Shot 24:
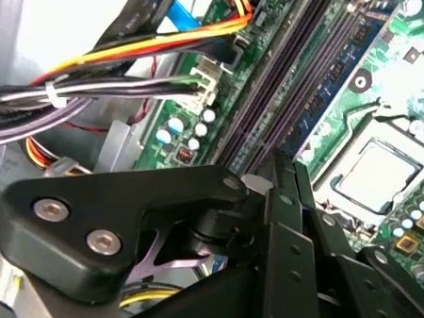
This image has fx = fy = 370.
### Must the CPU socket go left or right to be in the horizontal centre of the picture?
left

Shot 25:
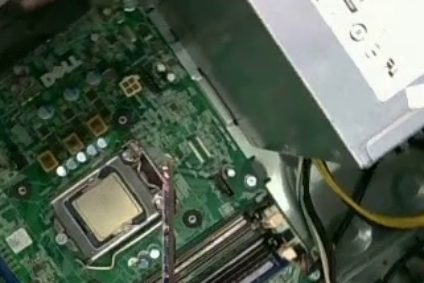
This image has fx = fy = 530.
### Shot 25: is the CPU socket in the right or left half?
left

